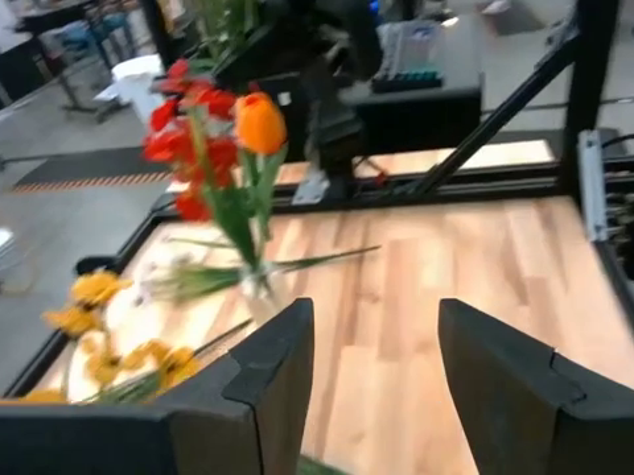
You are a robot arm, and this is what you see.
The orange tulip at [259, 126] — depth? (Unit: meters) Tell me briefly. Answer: Along the camera's viewing axis, the orange tulip at [259, 126] is 0.31 m out.
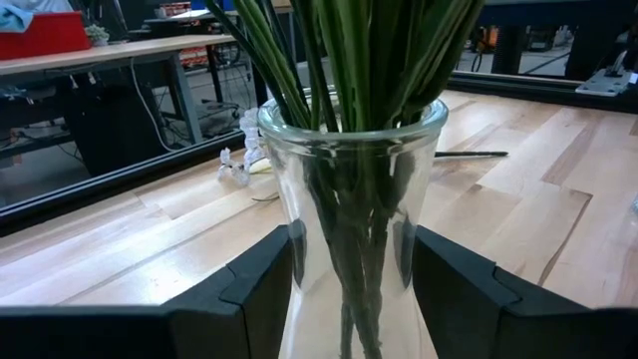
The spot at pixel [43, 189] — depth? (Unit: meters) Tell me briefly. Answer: Along the camera's viewing axis, the spot at pixel [43, 189] is 2.12 m out.
